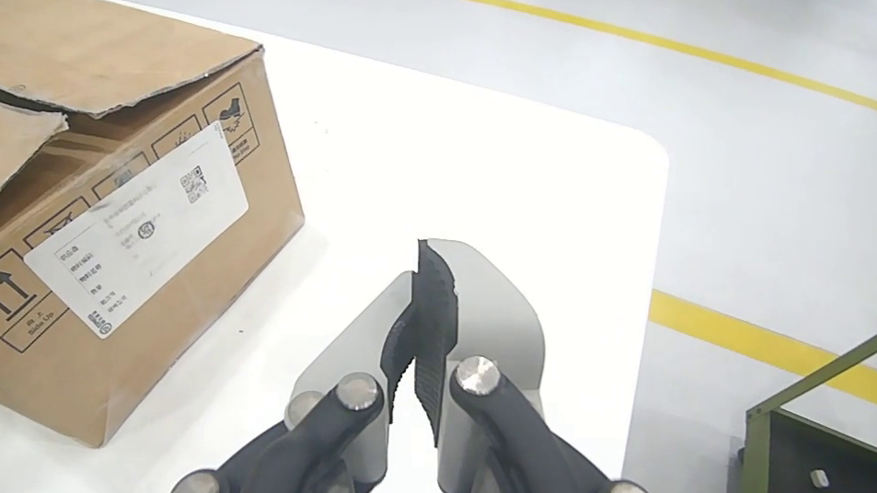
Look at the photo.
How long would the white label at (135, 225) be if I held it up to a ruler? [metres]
0.129
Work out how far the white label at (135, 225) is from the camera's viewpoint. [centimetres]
25.3
